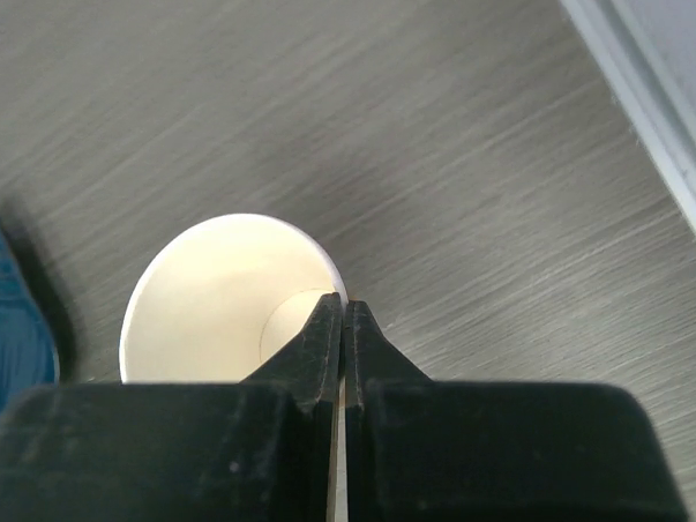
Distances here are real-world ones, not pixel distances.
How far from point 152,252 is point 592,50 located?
321 millimetres

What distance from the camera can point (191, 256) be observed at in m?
0.166

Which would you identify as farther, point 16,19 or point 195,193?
point 16,19

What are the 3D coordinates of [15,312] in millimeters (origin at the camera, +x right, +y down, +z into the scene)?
(-252, 39, 342)

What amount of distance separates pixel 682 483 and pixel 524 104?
0.798ft

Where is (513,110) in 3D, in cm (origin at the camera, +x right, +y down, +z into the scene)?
(10.2, -9.3, 27.5)

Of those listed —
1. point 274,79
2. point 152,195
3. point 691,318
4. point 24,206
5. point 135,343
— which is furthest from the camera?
point 24,206

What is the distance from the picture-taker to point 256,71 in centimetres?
31.1

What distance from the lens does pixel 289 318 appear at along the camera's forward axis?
22.0cm

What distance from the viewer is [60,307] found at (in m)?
0.355

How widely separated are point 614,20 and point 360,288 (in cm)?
22.2

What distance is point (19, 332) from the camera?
13.54 inches

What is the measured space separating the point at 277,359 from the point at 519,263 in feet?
0.726

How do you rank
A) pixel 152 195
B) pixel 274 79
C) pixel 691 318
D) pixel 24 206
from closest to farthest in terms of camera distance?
1. pixel 691 318
2. pixel 274 79
3. pixel 152 195
4. pixel 24 206

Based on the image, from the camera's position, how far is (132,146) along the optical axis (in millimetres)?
335

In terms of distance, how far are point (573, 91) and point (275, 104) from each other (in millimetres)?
190

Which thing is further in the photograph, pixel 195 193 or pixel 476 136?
pixel 195 193

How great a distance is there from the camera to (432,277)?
290mm

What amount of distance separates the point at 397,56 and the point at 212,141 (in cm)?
14.0

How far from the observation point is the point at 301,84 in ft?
0.999

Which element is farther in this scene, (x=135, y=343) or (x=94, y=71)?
(x=94, y=71)

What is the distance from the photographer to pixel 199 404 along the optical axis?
33 millimetres

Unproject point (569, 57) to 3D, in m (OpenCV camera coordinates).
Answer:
(0.133, -0.122, 0.267)
